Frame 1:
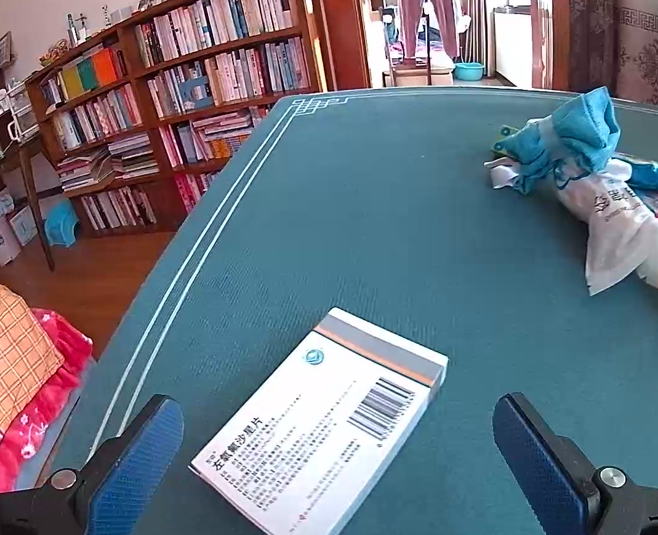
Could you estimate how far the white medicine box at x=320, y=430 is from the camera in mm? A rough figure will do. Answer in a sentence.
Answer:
The camera sees the white medicine box at x=320, y=430 at a depth of 138 mm.
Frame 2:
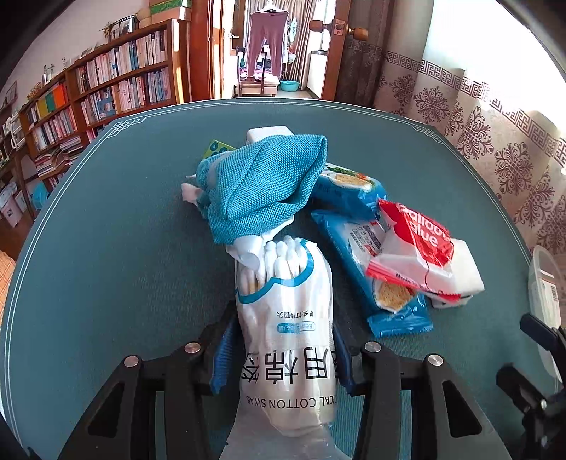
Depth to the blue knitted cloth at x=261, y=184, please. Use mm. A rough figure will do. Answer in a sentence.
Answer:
In camera coordinates, the blue knitted cloth at x=261, y=184 has a depth of 89 mm.
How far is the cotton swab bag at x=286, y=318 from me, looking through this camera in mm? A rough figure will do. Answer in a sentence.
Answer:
As far as I can tell, the cotton swab bag at x=286, y=318 is 83 mm from the camera.
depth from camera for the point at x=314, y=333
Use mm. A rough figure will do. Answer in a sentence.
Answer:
The point at x=314, y=333 appears at a camera distance of 80 mm.
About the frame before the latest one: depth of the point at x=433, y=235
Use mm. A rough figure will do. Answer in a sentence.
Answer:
Looking through the camera, the point at x=433, y=235 is about 252 mm away.
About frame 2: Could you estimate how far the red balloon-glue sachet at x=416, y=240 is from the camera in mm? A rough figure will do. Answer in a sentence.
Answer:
As far as I can tell, the red balloon-glue sachet at x=416, y=240 is 111 mm from the camera.
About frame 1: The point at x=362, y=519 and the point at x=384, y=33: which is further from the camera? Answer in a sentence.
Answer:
Checking the point at x=362, y=519 against the point at x=384, y=33, the farther from the camera turns out to be the point at x=384, y=33.
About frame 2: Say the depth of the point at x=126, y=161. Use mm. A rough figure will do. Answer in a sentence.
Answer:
The estimated depth of the point at x=126, y=161 from the camera is 215 mm.
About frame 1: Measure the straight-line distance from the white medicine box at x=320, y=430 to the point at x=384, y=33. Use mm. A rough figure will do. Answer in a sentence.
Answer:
In the real scene, the white medicine box at x=320, y=430 and the point at x=384, y=33 are separated by 3256 mm, point to point.
